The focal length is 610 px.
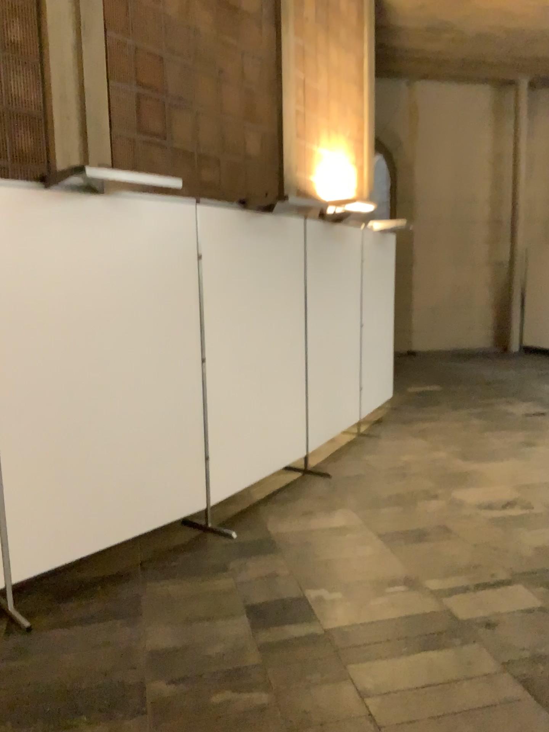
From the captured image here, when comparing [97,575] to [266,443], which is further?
[266,443]

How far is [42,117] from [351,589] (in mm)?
2743

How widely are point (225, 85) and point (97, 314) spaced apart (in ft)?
6.69

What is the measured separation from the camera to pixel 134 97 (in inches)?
136

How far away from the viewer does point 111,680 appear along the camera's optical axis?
2.34 meters

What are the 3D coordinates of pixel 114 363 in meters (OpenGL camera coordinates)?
(-0.83, 0.00, -3.14)

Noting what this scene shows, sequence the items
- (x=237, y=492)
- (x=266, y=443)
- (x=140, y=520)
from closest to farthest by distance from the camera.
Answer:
1. (x=140, y=520)
2. (x=237, y=492)
3. (x=266, y=443)

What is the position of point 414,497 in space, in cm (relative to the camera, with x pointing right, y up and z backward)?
(94, -90, -413)

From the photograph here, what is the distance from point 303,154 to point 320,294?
3.62 ft

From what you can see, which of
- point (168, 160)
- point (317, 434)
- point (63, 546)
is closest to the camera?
point (63, 546)

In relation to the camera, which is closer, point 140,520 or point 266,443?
point 140,520

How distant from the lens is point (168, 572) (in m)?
3.20

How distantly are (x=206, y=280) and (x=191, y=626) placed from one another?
1865mm

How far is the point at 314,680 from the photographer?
232cm

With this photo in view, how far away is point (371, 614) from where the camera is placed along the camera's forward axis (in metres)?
2.76

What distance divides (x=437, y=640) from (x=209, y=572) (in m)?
1.20

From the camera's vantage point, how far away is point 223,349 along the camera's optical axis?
12.3 ft

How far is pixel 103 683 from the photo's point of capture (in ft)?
7.64

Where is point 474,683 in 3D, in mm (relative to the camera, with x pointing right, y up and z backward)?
(742, -1192, -2285)

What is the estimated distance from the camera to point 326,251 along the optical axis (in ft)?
15.9

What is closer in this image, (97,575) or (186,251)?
(97,575)

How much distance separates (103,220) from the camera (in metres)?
3.01

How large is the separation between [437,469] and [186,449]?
2.10 meters
